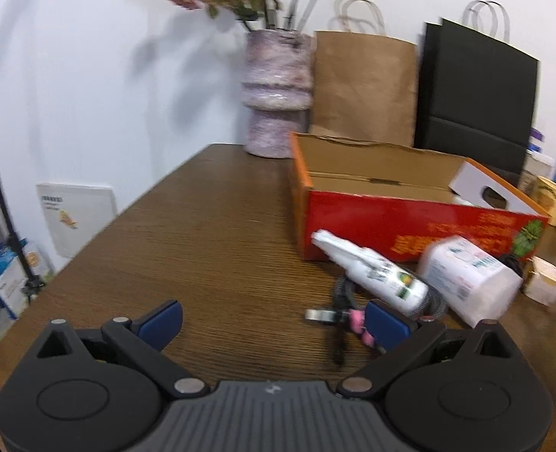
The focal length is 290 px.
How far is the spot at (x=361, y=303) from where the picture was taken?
Somewhere near 21.5 centimeters.
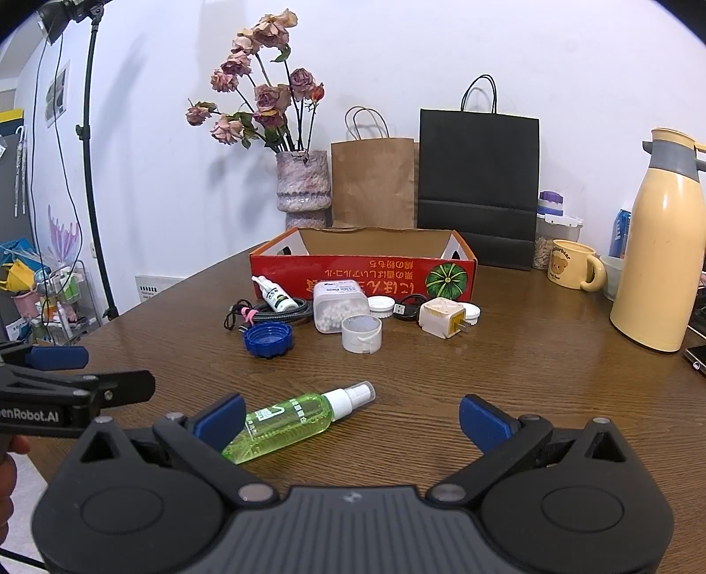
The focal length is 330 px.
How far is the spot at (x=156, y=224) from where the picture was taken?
Somewhere near 105.5 centimeters.
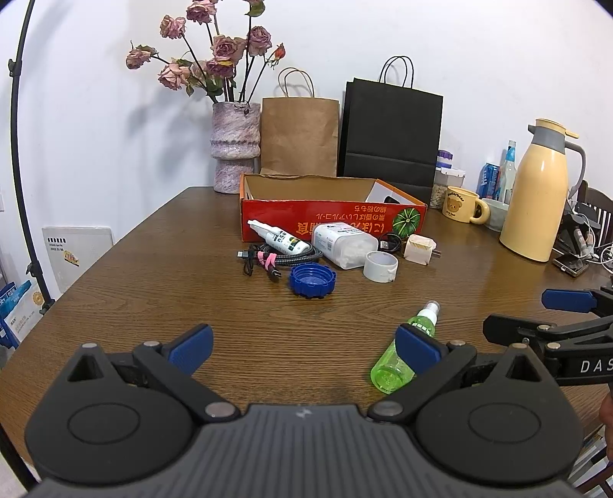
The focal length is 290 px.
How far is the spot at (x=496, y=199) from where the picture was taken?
Somewhere near 79.3 centimeters.
